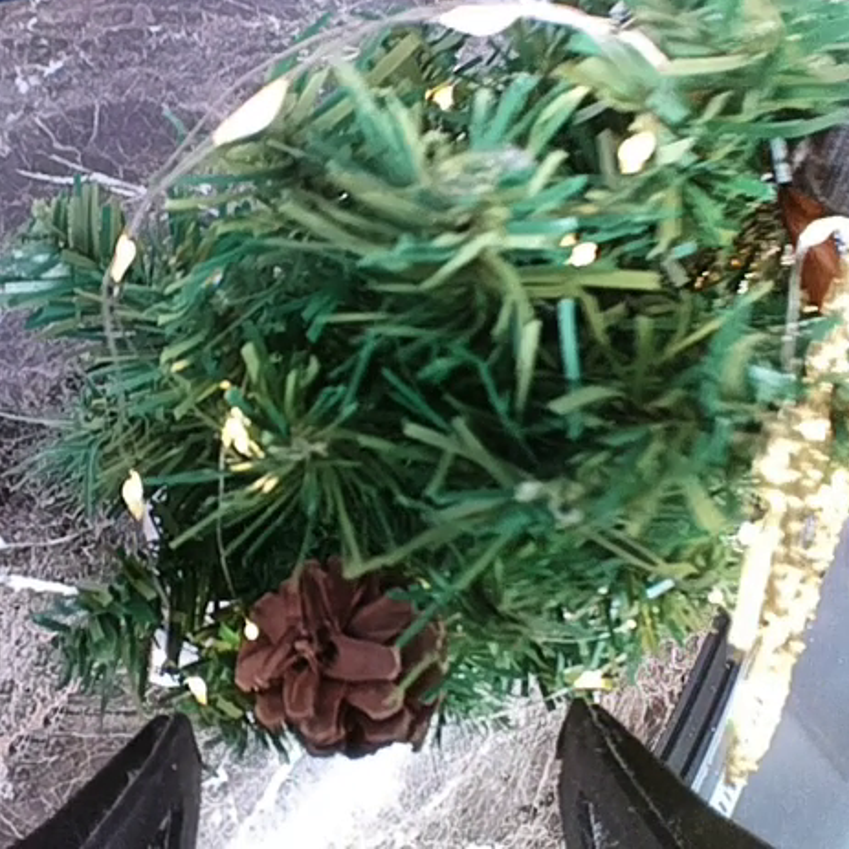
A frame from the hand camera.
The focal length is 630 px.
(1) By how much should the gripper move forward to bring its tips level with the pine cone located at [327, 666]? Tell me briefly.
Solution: The pine cone located at [327, 666]: 1.4 cm.
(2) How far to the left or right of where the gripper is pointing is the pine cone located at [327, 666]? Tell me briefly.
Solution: 0.9 cm left to line up with the pine cone located at [327, 666].
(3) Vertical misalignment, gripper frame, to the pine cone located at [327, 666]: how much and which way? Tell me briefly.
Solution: Approximately 0.4 cm up.
